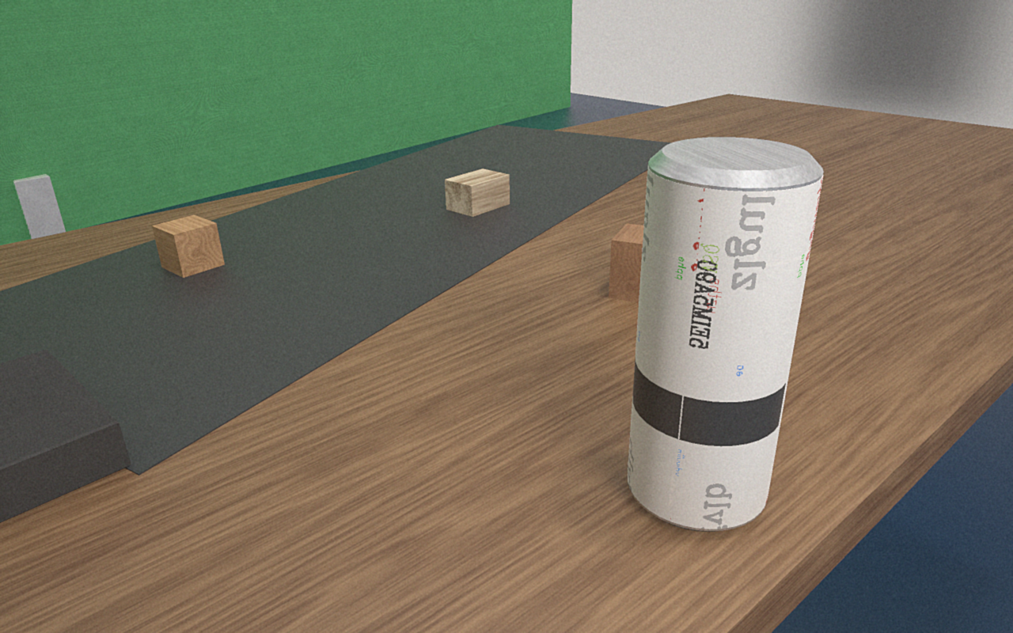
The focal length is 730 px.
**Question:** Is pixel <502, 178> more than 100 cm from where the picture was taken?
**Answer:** No

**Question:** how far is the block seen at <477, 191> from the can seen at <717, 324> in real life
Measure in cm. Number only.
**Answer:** 39.9

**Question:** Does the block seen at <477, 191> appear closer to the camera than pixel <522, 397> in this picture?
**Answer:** No

